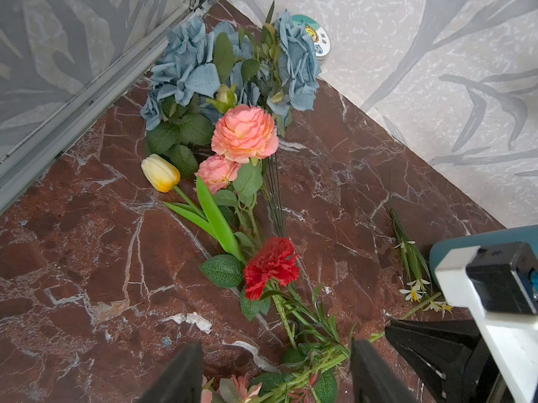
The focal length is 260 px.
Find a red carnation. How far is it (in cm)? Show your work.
Position in the image: (272, 263)
Edge pixels: (245, 278), (295, 253)
Apparent size = sqrt((295 - 245)^2 + (278 - 253)^2) = 56 px
Physical size ≈ 6.0 cm
Distance from the camera = focal length * physical size / apparent size = 260 * 6.0 / 56 = 27.9 cm
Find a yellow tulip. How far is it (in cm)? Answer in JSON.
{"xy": [161, 174], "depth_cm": 29.7}
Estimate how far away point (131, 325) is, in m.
0.269
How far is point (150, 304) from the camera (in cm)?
28.1
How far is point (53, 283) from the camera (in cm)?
25.3
